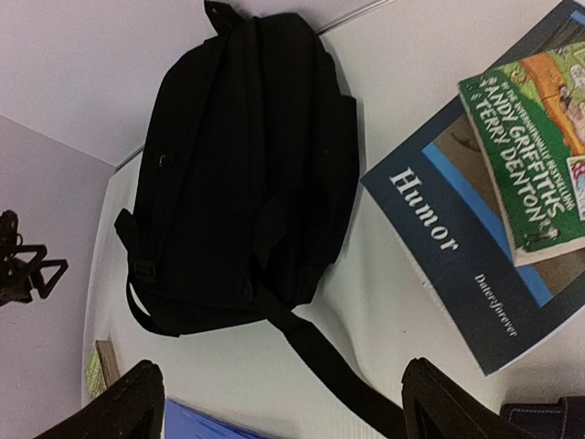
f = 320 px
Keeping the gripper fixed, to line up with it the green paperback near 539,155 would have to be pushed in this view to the left.
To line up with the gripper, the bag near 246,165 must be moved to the right in this image.
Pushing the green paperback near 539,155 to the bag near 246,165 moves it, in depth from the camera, farther
